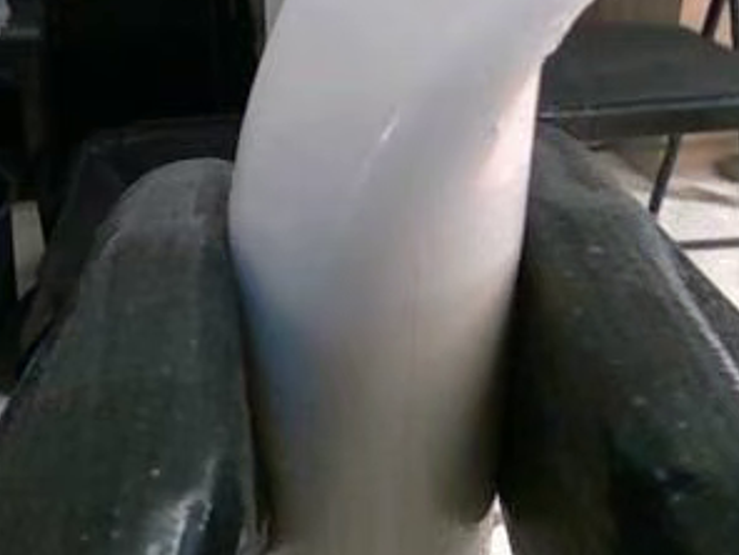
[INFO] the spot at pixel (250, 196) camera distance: 7.0 cm
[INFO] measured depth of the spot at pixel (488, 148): 6.3 cm
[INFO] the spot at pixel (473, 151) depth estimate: 6.2 cm
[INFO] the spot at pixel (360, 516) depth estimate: 7.7 cm
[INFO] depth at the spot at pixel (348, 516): 7.7 cm
